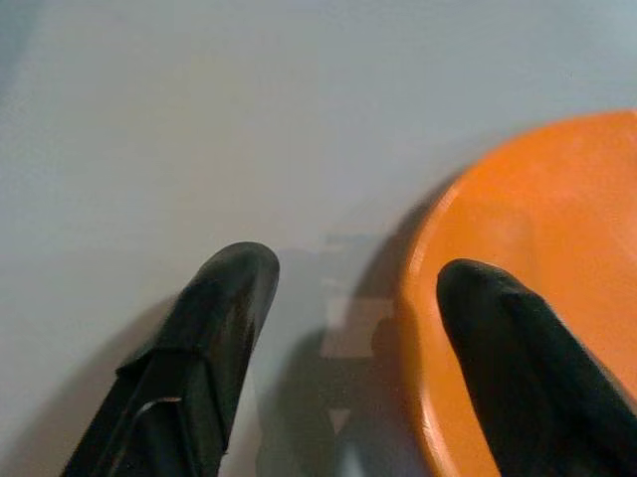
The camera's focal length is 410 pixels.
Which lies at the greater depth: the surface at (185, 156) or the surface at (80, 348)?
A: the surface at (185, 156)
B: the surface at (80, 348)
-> A
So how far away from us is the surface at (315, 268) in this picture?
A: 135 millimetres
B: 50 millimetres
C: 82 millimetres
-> A
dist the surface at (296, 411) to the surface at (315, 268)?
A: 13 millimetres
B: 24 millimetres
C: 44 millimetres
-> C
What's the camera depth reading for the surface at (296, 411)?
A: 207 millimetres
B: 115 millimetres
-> B
